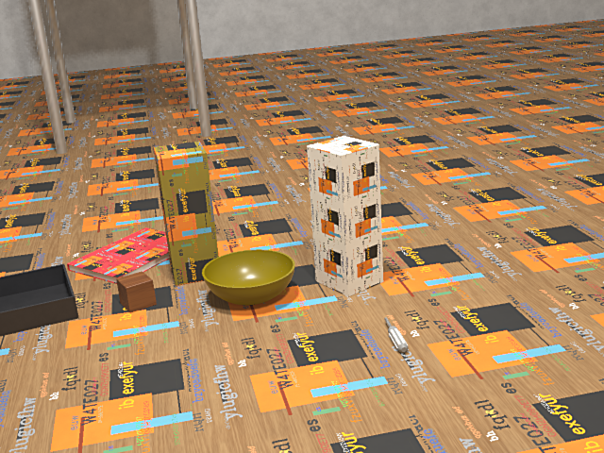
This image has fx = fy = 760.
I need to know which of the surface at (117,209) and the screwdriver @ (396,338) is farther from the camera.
Probably the surface at (117,209).
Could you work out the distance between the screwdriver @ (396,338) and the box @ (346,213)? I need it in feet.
About 0.6 feet.
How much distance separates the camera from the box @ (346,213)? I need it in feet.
It's 3.5 feet away.
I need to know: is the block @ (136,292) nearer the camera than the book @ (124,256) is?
Yes
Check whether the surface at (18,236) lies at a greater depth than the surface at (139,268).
Yes
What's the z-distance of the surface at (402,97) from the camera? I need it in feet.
I'd estimate 7.7 feet.
